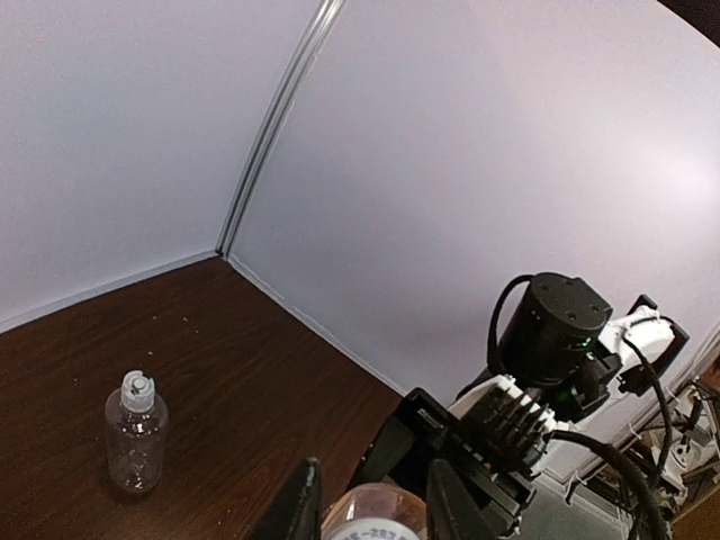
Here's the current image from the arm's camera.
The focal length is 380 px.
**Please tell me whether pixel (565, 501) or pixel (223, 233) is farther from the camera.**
Pixel (223, 233)

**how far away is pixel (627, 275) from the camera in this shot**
591 millimetres

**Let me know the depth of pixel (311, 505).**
79 millimetres

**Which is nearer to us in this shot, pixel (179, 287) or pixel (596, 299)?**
Pixel (596, 299)

